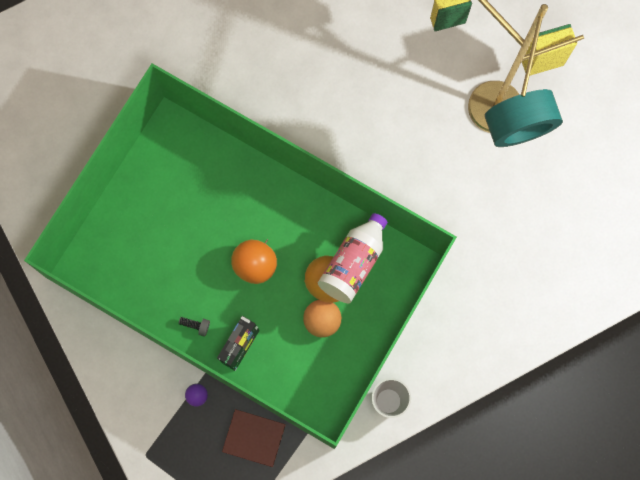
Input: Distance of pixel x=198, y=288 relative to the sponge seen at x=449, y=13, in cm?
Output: 66 centimetres
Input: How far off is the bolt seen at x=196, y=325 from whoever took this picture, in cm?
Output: 214 centimetres
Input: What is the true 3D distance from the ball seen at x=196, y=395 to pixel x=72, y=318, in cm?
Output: 27 centimetres
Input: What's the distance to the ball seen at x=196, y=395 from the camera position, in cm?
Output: 209 centimetres
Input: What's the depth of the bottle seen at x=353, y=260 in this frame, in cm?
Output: 201 centimetres
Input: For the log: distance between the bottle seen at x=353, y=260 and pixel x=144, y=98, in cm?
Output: 48 centimetres
